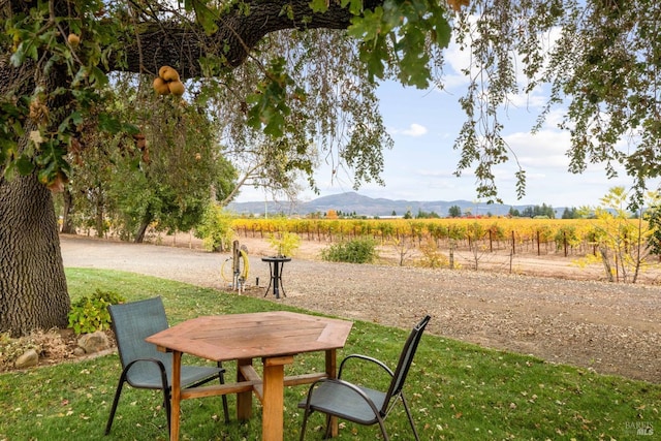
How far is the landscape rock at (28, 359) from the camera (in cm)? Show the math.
Opposite edges: (14, 362), (39, 355)
True size ~ 25.6 cm
Size in the image = sqrt((39 - 14)**2 + (362 - 355)**2) = 26 px
Focal length ~ 430 px
Depth = focal length * true size / size in the image = 430 * 25.6 / 26 = 423.4 cm
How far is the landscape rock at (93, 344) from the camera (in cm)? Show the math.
Opposite edges: (77, 346), (108, 337)
True size ~ 36.3 cm
Size in the image = sqrt((108 - 77)**2 + (346 - 337)**2) = 32 px
Depth = focal length * true size / size in the image = 430 * 36.3 / 32 = 487.8 cm
